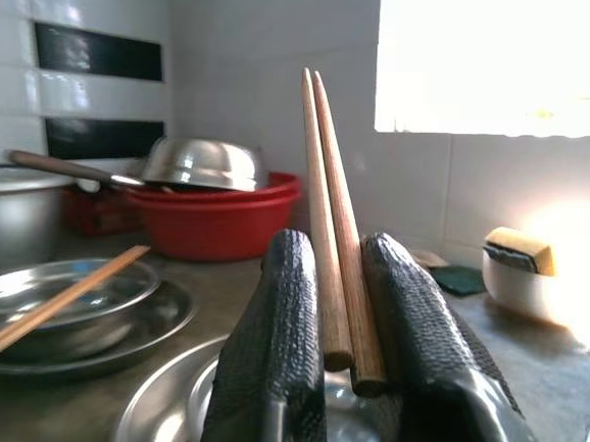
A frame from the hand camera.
How do the surface at [39, 183] and the surface at [95, 85] compare, which is closer to the camera?
The surface at [39, 183].
Along the viewing direction, how far away is the surface at [7, 275]?
Around 14.9 in.
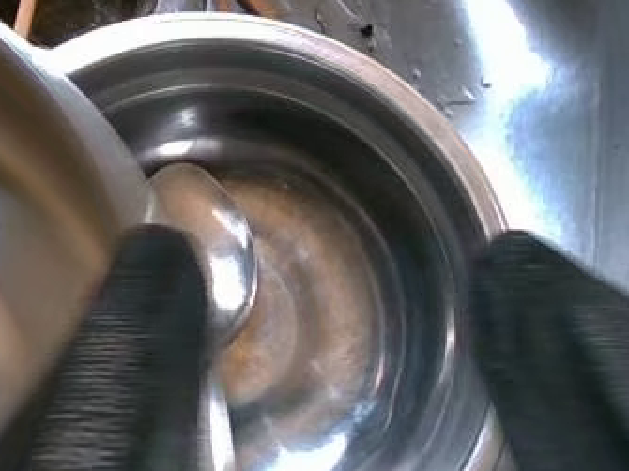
How do the surface at [504, 10] and the surface at [425, 111] compare, which is closer to the camera?
The surface at [425, 111].
Along the viewing direction, how far away is the surface at [560, 181]?
Around 10.6 in.
